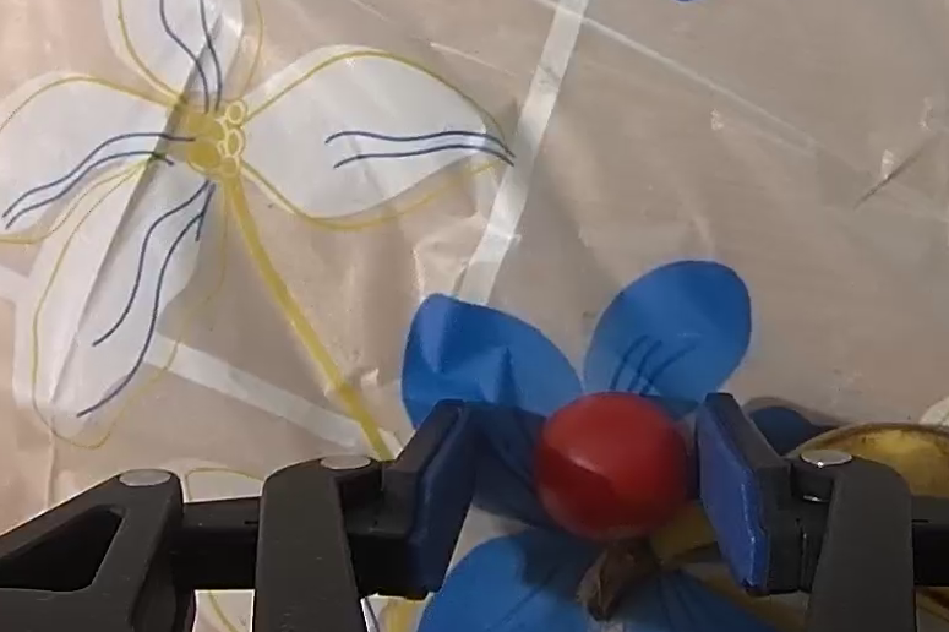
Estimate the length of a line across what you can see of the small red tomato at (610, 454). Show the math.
Physical span ≈ 2.6 cm
Endpoints: (602, 393), (623, 540)
Apparent span = √((623 − 602)² + (540 − 393)²) = 148 px
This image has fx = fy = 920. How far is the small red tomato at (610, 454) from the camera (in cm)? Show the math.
Depth = focal length × physical span ÷ apparent span = 920 × 2.6 ÷ 148 = 16.2 cm
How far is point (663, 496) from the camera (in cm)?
15.0
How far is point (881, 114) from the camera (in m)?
0.189
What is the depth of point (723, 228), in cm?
18.1
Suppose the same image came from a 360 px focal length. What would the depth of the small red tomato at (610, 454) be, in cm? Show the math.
Depth = focal length × physical span ÷ apparent span = 360 × 2.6 ÷ 148 = 6.3 cm
